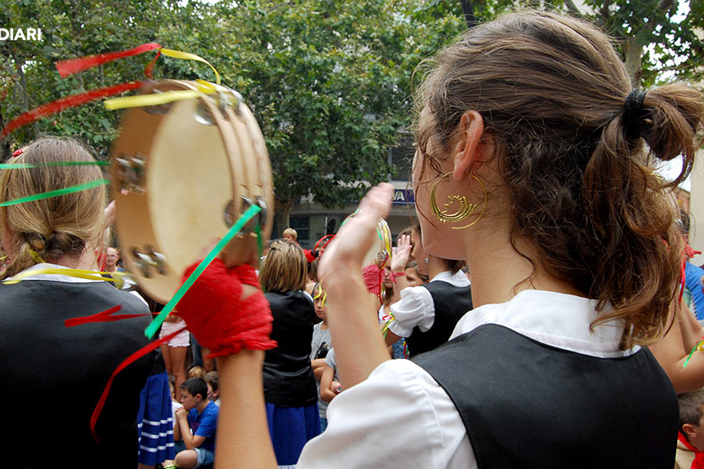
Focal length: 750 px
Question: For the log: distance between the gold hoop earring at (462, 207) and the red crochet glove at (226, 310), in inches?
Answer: 10

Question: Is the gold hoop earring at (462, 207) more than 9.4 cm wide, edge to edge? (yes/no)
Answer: No.

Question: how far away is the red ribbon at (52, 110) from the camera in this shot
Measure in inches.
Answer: 30

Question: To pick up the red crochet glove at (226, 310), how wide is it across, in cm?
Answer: 10

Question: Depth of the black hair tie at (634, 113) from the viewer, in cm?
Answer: 66

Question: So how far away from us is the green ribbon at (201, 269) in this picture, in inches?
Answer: 25

